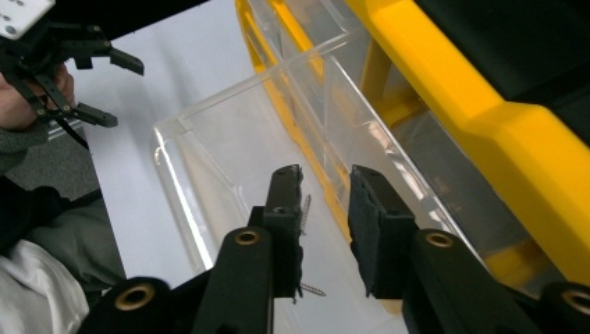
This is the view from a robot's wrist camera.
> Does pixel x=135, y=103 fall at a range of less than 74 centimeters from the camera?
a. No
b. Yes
b. Yes
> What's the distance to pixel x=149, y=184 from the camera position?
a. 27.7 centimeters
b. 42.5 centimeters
b. 42.5 centimeters
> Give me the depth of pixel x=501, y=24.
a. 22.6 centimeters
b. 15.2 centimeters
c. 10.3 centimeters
c. 10.3 centimeters
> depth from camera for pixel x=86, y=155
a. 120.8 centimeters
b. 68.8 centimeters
a. 120.8 centimeters
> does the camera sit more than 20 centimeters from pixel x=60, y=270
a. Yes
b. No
a. Yes
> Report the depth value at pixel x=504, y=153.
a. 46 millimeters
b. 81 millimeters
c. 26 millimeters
b. 81 millimeters
